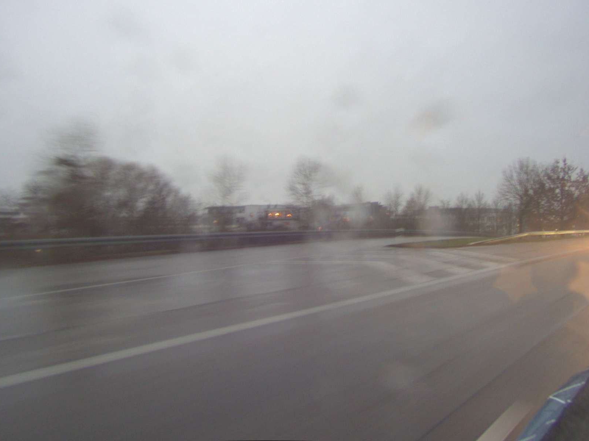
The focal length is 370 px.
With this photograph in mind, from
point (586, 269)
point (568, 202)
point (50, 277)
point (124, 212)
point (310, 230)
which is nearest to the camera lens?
point (50, 277)

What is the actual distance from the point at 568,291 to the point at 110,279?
33.9 feet

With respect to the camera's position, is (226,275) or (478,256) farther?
(478,256)

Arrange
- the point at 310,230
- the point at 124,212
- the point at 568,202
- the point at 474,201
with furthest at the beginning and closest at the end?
1. the point at 474,201
2. the point at 568,202
3. the point at 124,212
4. the point at 310,230

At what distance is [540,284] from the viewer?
29.2 feet

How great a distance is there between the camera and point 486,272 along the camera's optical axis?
11.0 metres

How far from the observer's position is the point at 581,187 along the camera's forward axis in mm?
61980

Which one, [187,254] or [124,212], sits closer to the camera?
[187,254]

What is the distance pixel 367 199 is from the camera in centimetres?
4056

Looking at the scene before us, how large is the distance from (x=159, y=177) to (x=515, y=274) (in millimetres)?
36803

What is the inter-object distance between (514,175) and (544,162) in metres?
2.85

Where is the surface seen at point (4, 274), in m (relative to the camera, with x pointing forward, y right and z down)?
(9.30, -7.79, 1.40)

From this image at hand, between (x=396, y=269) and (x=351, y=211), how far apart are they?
29.0m

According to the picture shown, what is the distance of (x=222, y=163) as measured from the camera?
77.5 ft

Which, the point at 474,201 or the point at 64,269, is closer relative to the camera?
the point at 64,269

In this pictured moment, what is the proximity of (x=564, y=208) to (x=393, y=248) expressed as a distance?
55.0 m

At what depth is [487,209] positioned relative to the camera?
257 ft

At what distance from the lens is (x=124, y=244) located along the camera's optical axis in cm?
1720

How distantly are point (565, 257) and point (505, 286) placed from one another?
30.2 feet

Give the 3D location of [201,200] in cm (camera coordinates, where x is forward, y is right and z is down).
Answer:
(2458, -640, -130)

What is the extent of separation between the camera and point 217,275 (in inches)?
373

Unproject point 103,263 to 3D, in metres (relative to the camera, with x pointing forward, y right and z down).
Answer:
(11.74, -6.37, 1.37)

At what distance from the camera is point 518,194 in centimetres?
3868
